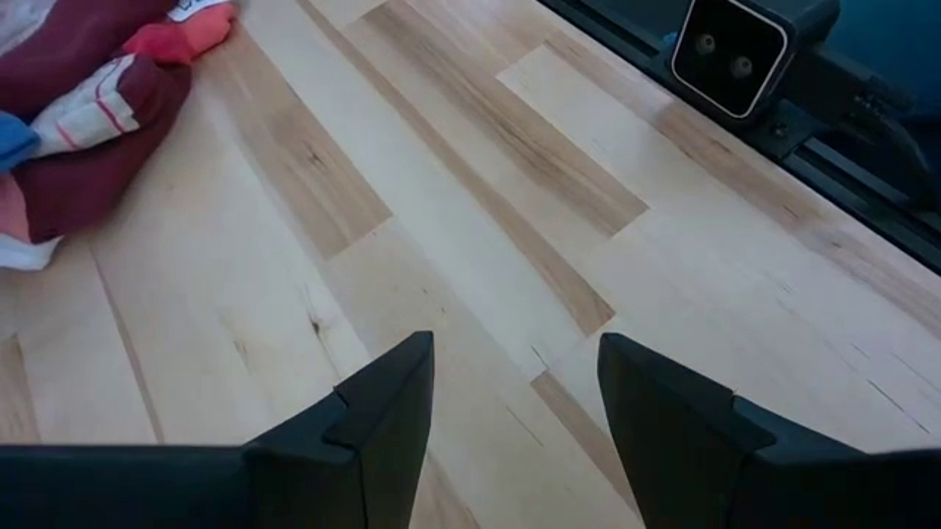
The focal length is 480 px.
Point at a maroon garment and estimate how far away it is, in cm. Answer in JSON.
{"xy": [74, 182], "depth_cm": 23.4}
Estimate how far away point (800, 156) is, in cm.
20.2
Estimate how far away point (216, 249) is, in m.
0.231
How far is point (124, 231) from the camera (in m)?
0.245
